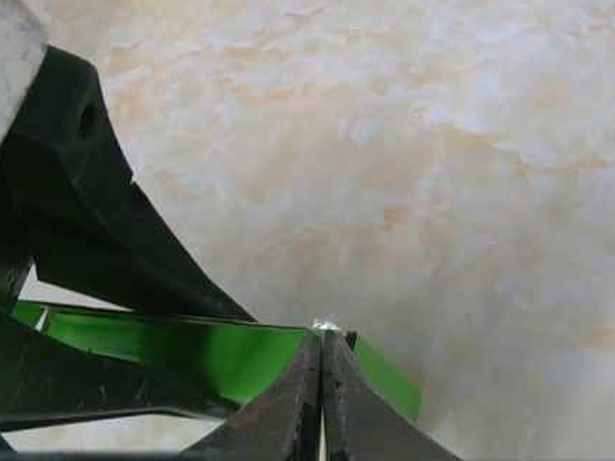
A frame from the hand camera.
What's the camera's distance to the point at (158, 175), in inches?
14.0
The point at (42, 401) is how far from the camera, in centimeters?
12.0
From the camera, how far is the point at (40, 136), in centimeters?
11.0
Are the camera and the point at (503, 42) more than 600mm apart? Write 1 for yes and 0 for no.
0
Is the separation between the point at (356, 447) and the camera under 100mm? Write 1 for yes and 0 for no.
1
